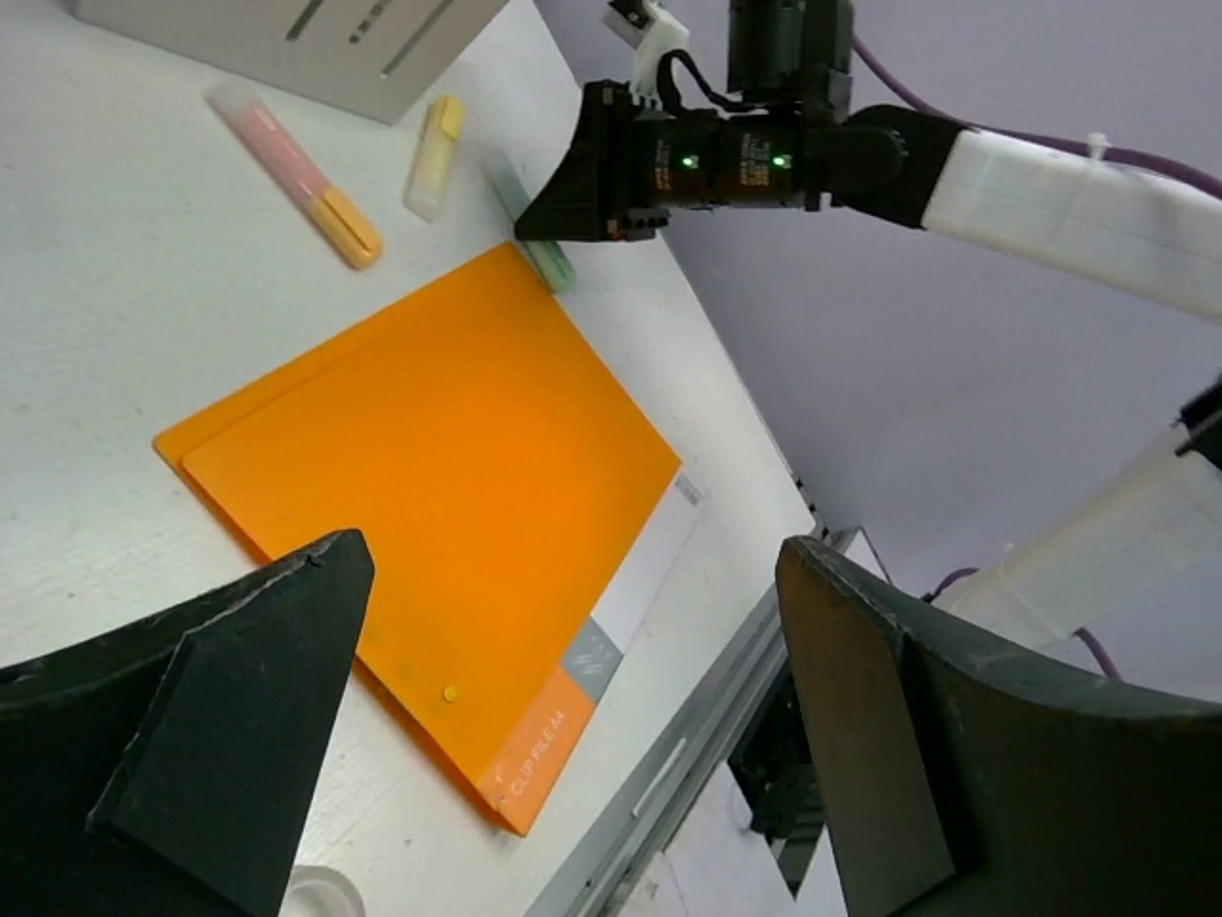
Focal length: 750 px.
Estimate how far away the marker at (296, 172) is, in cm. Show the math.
Actual size ~ 12.3 cm
Opposite edges: (220, 86), (374, 260)
Size in pixels = sqrt((374 - 220)**2 + (260 - 86)**2) = 232 px
Distance from the camera = focal length * actual size / size in pixels = 750 * 12.3 / 232 = 39.8 cm
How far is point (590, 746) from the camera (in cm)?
43.2
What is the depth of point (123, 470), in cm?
30.3
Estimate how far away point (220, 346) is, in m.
0.355
